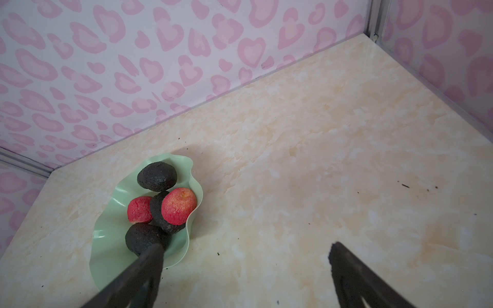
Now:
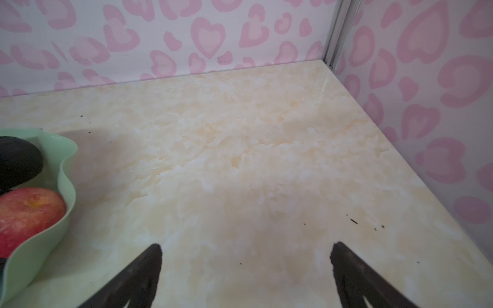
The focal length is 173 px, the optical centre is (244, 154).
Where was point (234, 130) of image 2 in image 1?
[287, 126]
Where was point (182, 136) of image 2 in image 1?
[248, 139]
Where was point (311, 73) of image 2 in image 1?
[353, 51]
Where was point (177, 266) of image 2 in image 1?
[266, 227]
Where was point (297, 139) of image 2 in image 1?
[344, 123]
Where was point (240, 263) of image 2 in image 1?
[309, 223]
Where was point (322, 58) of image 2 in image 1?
[364, 31]
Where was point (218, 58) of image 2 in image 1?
[262, 64]
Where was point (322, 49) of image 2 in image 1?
[364, 20]
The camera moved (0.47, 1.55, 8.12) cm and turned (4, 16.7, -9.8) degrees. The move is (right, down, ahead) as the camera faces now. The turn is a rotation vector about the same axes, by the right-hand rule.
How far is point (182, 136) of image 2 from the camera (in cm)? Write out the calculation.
Match in image 1: (248, 139)
Lens distortion: small
Corrected for the turn = (248, 139) rotated by (-4, -16.7, 9.8) degrees = (198, 147)
Disparity in x = 198 - 182 = 16 px
Pixels from centre = 198 - 244 = -46 px
Depth = (focal length · move right - pixels from centre · move ahead) / disparity = (173 · 0.47 - (-46) · 8.12) / 16 = (81.31 - (-373.52)) / 16 = 454.83 / 16 = 28.4 cm
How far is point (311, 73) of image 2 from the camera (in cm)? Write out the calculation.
Match in image 1: (353, 51)
Lens distortion: small, but non-square pixels can throw off triangulation
Depth by eye ≈ 38.6 cm
